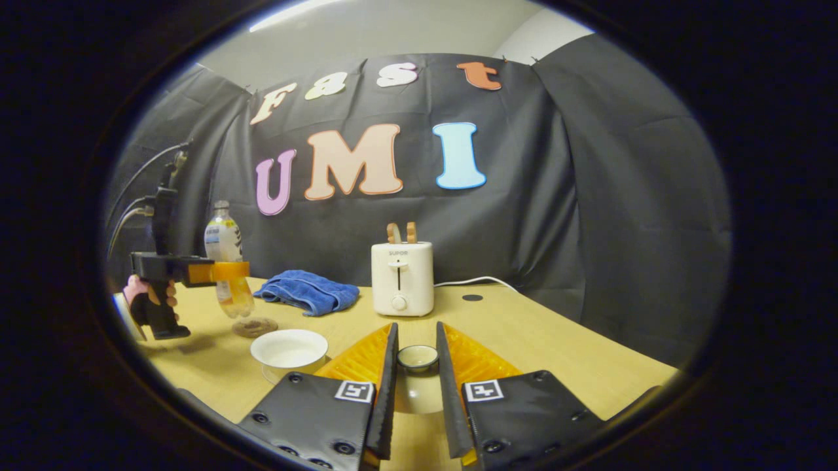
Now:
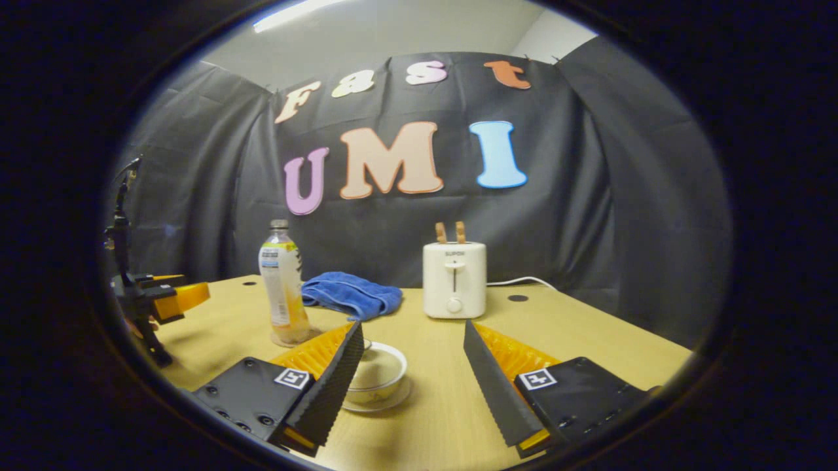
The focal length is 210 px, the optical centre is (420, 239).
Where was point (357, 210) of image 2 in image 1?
[320, 211]
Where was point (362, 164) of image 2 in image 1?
[326, 166]
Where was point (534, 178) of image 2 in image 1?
[494, 179]
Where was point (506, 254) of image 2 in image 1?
[463, 254]
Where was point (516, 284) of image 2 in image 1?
[474, 284]
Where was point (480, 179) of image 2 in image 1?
[439, 180]
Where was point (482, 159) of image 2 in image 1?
[442, 160]
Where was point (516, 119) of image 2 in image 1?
[481, 120]
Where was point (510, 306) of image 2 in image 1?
[462, 305]
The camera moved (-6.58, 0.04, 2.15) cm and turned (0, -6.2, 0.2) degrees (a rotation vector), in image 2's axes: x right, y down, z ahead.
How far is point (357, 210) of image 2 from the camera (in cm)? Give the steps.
Match in image 1: (320, 211)
Lens distortion: too large to triangulate
Estimated depth ≈ 77.9 cm
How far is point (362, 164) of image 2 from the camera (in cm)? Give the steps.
Match in image 1: (326, 166)
Lens distortion: too large to triangulate
Estimated depth ≈ 75.6 cm
